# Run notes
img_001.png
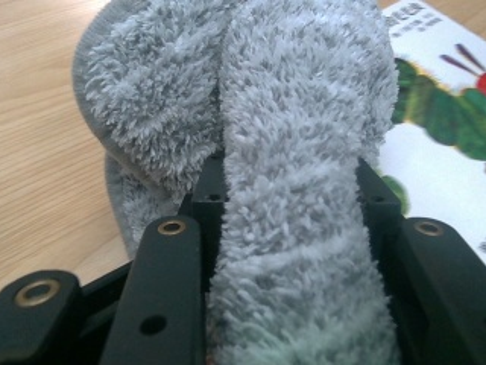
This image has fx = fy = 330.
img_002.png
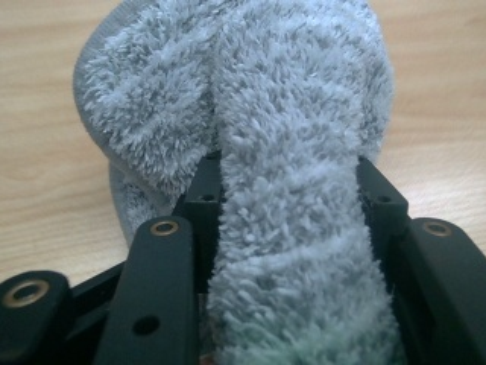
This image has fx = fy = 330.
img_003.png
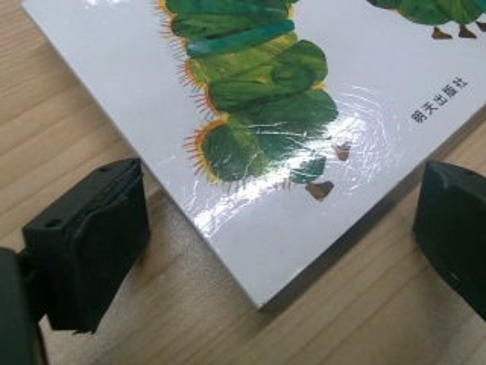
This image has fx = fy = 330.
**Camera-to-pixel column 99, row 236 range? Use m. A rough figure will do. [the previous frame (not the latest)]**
0.14m

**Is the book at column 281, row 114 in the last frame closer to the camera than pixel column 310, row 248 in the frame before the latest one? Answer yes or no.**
no

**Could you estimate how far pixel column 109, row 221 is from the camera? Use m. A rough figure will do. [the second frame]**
0.15m

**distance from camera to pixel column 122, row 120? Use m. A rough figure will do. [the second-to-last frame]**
0.10m

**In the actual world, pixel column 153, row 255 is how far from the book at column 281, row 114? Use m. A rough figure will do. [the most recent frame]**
0.06m

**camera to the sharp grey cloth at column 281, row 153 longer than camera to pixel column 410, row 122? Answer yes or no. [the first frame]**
no

